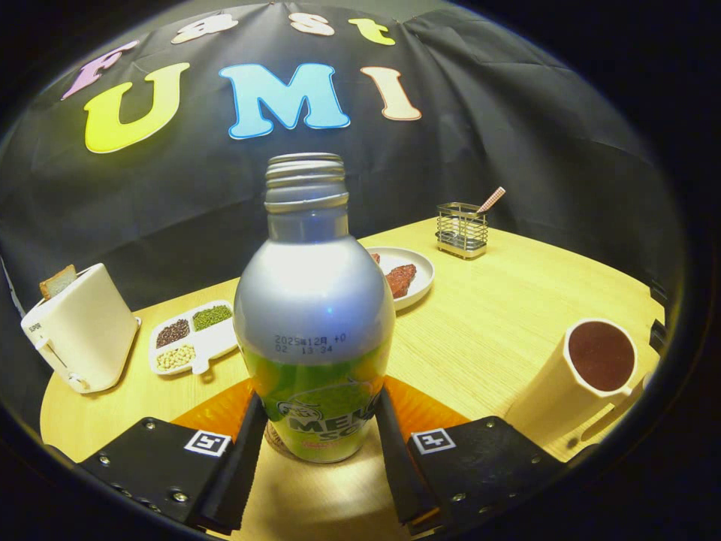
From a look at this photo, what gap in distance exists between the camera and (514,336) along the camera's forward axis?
0.815ft

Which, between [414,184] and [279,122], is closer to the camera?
[279,122]

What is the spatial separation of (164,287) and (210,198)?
0.872 ft

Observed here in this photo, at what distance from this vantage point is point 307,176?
0.239ft

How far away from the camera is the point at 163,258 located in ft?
1.40

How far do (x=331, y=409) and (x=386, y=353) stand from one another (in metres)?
0.04

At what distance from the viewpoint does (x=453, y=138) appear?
777mm

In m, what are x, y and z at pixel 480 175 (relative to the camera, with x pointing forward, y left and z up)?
(0.858, -0.506, 0.443)

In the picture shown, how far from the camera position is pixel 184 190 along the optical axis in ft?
1.35

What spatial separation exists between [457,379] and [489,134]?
3.109ft

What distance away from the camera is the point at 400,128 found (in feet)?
2.18

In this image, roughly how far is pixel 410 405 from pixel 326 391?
0.05 m

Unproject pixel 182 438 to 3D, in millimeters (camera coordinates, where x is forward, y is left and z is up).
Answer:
(49, 60, -69)

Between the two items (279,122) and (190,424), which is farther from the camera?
(279,122)

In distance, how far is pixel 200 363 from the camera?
0.23 m

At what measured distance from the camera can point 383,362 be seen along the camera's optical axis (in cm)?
9.5

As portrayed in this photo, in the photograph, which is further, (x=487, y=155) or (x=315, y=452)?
(x=487, y=155)

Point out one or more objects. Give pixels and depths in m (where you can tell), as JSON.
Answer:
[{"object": "wooden table", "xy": [495, 315], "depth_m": 0.292}, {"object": "white plate", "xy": [412, 274], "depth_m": 0.389}, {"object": "wire holder", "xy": [462, 229]}, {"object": "cream cup", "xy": [577, 376]}, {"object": "cream toaster", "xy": [82, 330]}, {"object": "orange coaster", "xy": [274, 440], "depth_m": 0.141}]
